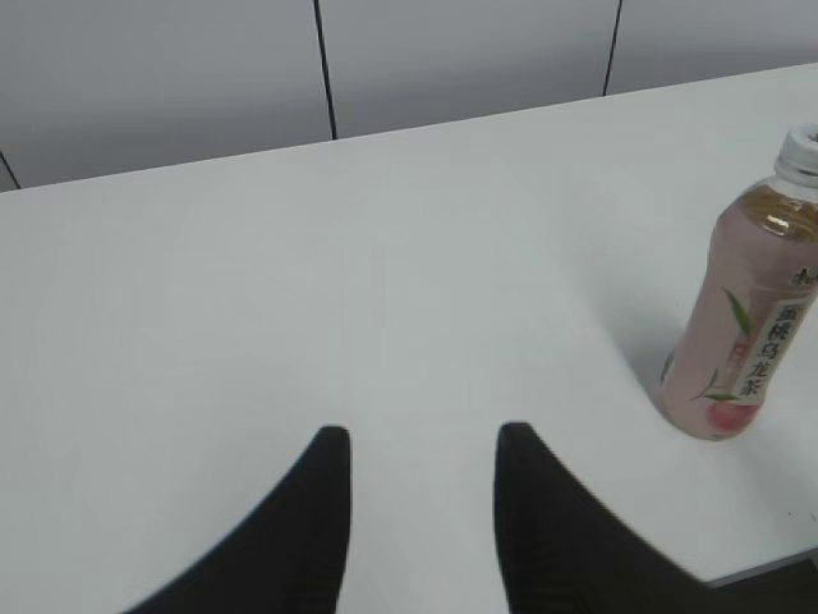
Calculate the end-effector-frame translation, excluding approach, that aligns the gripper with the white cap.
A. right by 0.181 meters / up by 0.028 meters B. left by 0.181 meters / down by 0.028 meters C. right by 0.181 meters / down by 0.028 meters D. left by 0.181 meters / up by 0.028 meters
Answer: A
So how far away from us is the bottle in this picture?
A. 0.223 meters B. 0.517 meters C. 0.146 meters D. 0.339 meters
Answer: D
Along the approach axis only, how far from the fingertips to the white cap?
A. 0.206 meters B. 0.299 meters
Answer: A
